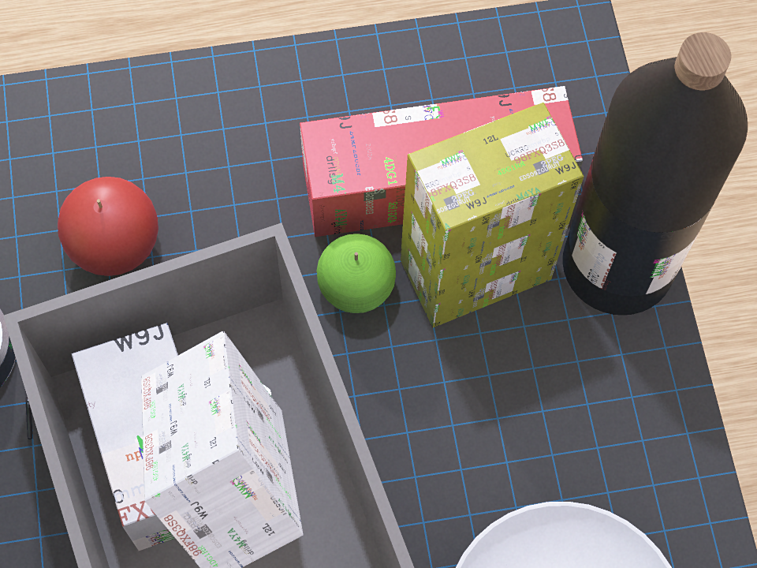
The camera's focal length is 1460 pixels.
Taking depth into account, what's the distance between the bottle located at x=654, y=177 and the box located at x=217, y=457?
32.2 cm

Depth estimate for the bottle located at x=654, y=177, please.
91.6 cm

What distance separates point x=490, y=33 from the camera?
122.2 cm

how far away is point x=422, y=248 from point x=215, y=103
25.2 cm

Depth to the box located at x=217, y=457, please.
84.3 cm

